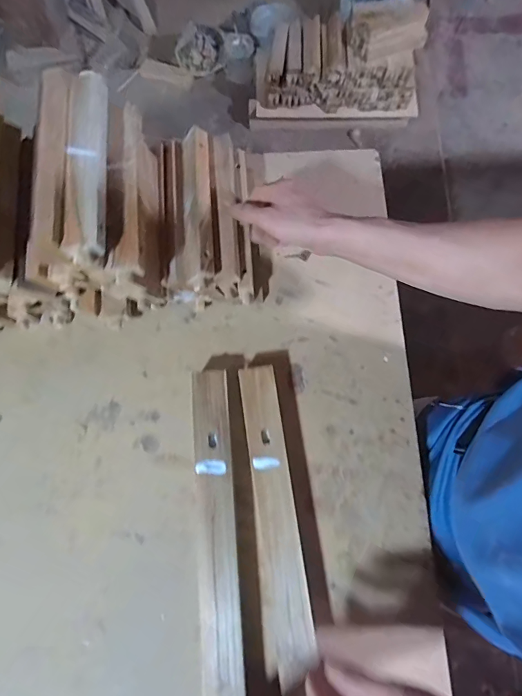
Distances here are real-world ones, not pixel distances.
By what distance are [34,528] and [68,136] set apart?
477 millimetres

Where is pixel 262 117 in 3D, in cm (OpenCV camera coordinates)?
(0.4, -93.2, 156.7)

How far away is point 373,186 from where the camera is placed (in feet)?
2.010

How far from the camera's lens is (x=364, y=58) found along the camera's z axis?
4.418 ft

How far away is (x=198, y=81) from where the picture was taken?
161.9cm

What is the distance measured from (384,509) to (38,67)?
2038 millimetres

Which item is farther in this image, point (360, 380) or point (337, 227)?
point (360, 380)

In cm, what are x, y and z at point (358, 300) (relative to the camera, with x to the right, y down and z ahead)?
(14.2, -7.0, 56.6)

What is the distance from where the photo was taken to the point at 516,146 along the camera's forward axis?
1651mm

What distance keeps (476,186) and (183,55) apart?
1.346 meters

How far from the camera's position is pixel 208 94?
1.623m

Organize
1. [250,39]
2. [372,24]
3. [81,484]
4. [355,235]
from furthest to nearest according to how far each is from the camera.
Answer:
[250,39]
[372,24]
[81,484]
[355,235]

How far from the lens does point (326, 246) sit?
1.399 feet

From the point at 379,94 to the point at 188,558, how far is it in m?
1.643

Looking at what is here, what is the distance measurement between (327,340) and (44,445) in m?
0.417

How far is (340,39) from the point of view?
1.366 metres

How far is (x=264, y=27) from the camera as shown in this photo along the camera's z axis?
1.659m

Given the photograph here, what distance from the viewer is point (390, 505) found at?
501 millimetres

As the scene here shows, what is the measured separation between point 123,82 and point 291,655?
208.2cm

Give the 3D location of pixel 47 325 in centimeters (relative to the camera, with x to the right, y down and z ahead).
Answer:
(-30.1, -3.2, 54.6)

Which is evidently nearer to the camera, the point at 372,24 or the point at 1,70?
the point at 372,24

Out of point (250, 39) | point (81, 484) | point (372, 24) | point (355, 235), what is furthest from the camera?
point (250, 39)

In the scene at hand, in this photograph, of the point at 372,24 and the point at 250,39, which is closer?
the point at 372,24
